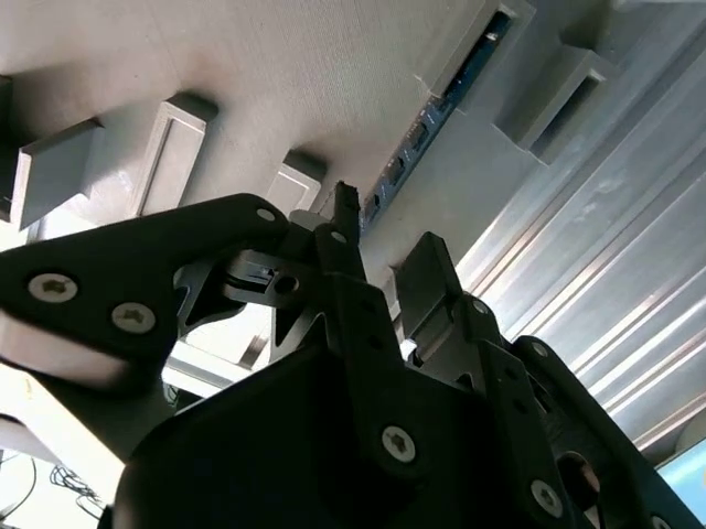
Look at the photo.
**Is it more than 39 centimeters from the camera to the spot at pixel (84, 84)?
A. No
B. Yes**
A

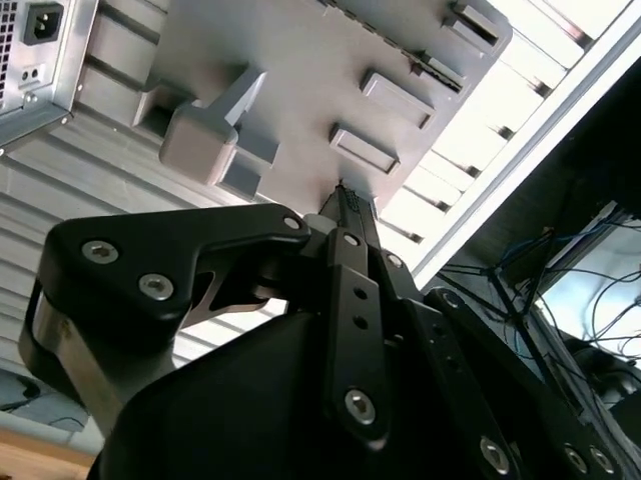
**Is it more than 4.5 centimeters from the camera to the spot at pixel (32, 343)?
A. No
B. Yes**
B

